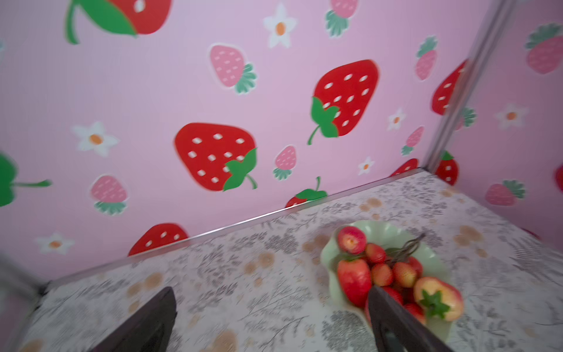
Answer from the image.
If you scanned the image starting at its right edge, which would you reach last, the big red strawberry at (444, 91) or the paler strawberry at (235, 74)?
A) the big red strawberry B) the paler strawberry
B

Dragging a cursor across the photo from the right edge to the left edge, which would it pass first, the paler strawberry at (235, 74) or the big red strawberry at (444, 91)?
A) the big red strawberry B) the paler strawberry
A

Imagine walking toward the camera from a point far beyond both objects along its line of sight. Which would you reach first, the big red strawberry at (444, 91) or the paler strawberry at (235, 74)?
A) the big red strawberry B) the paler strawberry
A

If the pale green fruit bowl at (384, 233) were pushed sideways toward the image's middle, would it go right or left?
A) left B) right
A

